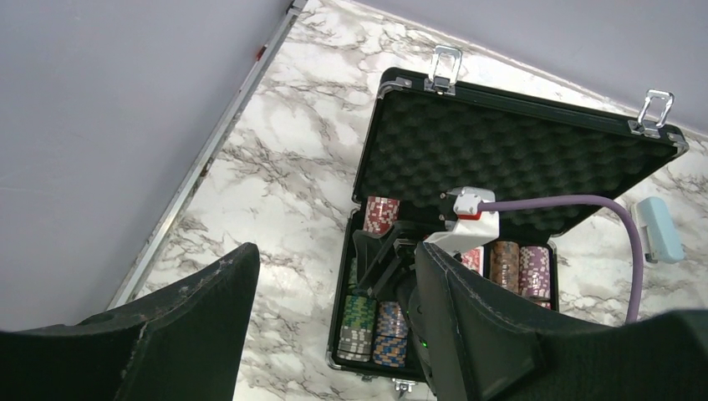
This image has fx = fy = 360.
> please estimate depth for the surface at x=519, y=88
0.642 metres
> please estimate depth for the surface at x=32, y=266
0.345 metres
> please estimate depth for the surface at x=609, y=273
0.540 metres
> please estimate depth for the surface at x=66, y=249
0.376 metres
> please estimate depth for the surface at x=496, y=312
0.076 metres
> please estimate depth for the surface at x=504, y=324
0.065 metres
